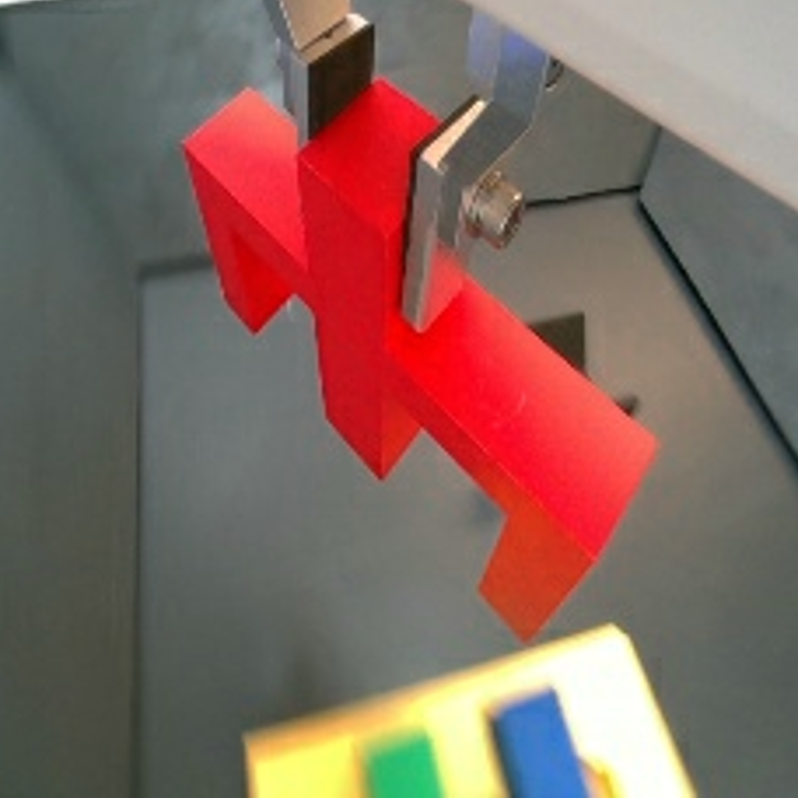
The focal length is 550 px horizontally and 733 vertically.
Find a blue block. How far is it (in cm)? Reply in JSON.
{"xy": [537, 757], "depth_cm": 27.7}
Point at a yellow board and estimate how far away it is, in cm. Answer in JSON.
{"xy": [621, 740], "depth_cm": 30.7}
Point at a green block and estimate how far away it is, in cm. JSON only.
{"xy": [400, 764], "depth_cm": 27.4}
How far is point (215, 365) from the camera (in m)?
0.494
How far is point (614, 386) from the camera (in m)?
0.490
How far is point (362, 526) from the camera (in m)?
0.424
